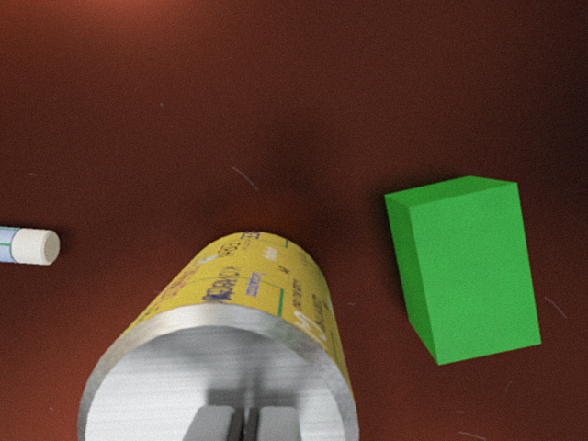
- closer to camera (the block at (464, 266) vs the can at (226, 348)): The can.
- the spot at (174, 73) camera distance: 20.7 centimetres.
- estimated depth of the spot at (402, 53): 20.5 centimetres.
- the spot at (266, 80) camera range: 20.7 centimetres.
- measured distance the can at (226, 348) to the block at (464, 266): 10.3 centimetres.
